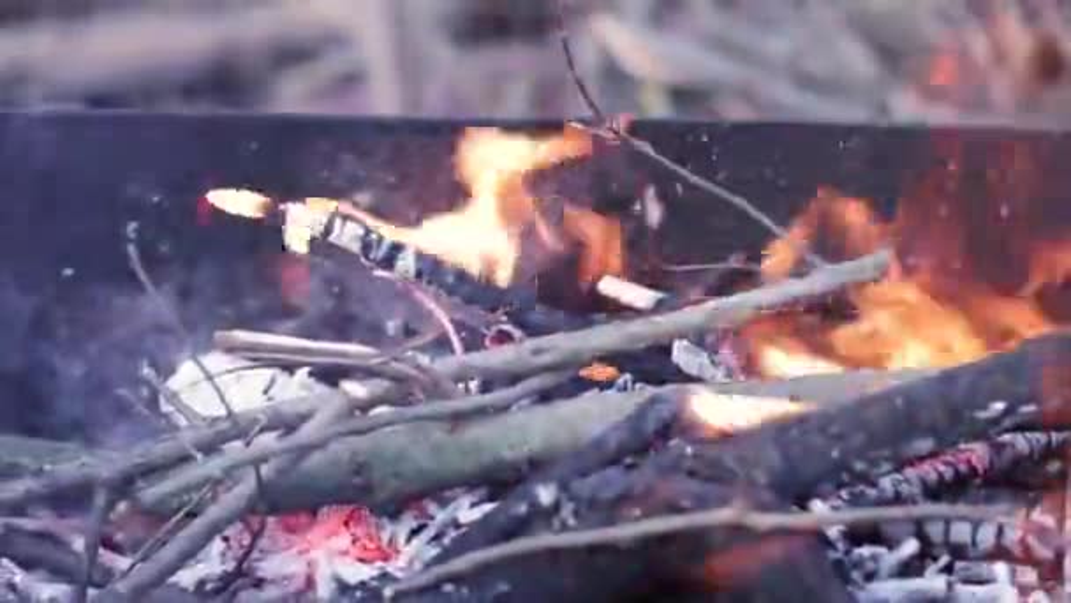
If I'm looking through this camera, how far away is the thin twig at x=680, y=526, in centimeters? ~117.2 cm.
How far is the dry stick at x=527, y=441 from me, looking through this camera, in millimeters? ~1251 mm.
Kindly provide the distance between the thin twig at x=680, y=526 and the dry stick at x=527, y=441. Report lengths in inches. ~4.2 in.
